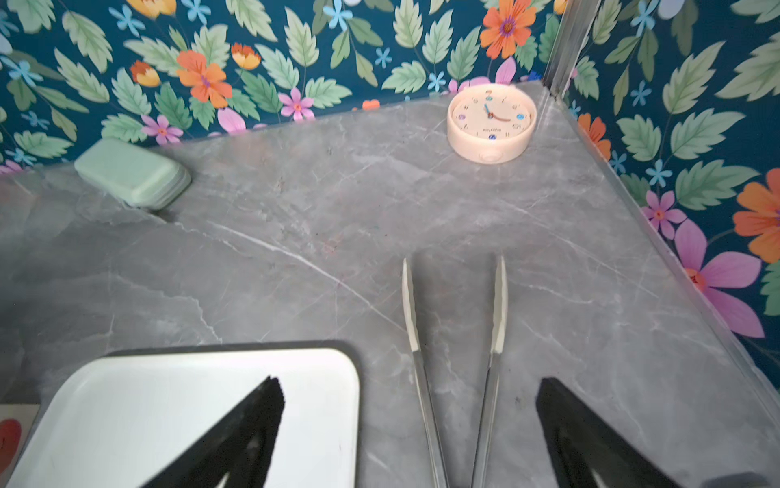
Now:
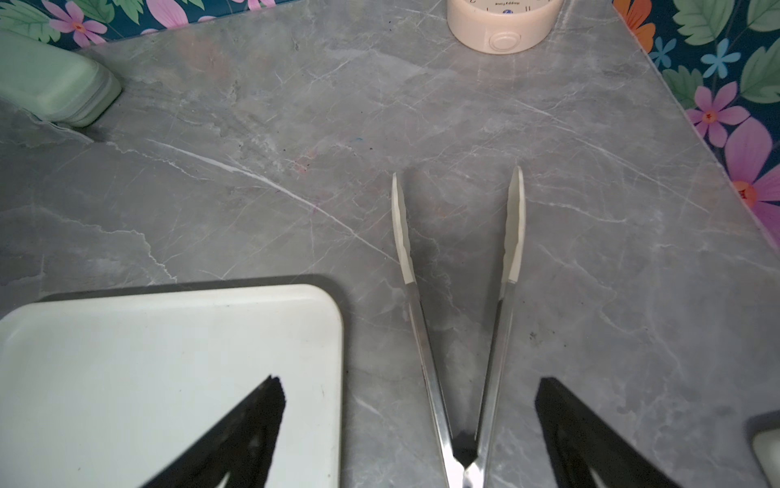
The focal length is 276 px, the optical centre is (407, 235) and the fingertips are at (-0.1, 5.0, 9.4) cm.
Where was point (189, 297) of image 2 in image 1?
[231, 356]
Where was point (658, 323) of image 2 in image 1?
[622, 392]
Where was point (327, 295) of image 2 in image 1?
[347, 358]
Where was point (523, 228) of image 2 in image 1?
[506, 307]
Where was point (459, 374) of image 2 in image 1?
[456, 433]
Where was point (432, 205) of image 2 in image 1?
[434, 283]
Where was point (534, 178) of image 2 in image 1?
[516, 264]
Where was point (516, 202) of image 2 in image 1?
[500, 285]
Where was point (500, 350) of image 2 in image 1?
[489, 411]
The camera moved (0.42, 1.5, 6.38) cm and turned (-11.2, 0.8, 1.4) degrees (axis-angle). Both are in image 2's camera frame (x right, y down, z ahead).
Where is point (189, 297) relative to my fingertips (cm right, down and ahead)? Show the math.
Match in image 1: (231, 356)
Lens distortion: small
With the camera's turn undone = (231, 356) rotated by (11.2, -0.8, -1.4) degrees = (239, 301)
Disparity in x = 239 - 189 = 50 px
Pixels from centre = 239 - 407 = -168 px
Depth = (focal length × move right - pixels from centre × move ahead) / disparity = (276 × 0.42 - (-168) × 6.38) / 50 = (115.92 - (-1071.84)) / 50 = 1187.76 / 50 = 23.8 cm
Right of the camera ≈ -19.0 cm
Down from the camera ≈ 5.1 cm
From the fingertips = (right, down, depth) - fingertips = (-19.0, 5.1, 23.8) - (-0.1, 5.0, 9.4) = (-18.9, 0.1, 14.4) cm
Would the fingertips close on that exact spot? no
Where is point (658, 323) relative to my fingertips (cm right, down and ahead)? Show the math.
Match in image 1: (622, 392)
Lens distortion: small
With the camera's turn undone = (622, 392) rotated by (11.2, -0.8, -1.4) degrees = (602, 321)
Disparity in x = 602 - 658 = -56 px
Pixels from centre = 602 - 407 = 195 px
Depth = (focal length × move right - pixels from centre × move ahead) / disparity = (276 × 0.42 - 195 × 6.38) / (-56) = (115.92 - 1244.1) / (-56) = -1128.18 / (-56) = 20.1 cm
Right of the camera ≈ 18.4 cm
Down from the camera ≈ 6.0 cm
From the fingertips = (right, down, depth) - fingertips = (18.4, 6.0, 20.1) - (-0.1, 5.0, 9.4) = (18.5, 1.0, 10.7) cm
Would the fingertips close on that exact spot? no
